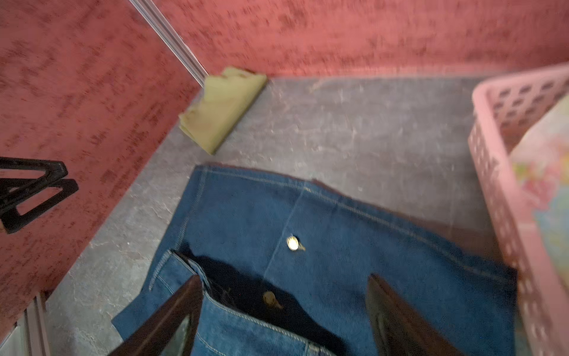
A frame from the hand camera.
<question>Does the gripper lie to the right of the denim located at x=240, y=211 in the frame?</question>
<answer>Yep.</answer>
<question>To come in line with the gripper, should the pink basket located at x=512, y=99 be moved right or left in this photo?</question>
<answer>left</answer>
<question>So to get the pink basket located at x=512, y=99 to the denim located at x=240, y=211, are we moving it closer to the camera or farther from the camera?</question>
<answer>farther</answer>
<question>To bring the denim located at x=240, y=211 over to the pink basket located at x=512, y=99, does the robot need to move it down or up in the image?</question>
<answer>up</answer>
